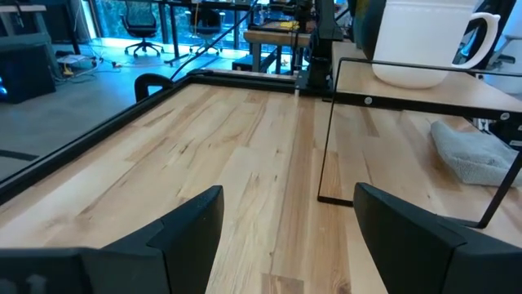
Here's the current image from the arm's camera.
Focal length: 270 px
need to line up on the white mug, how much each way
right 6.2 inches and up 3.4 inches
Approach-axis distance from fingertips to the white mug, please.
8.1 inches
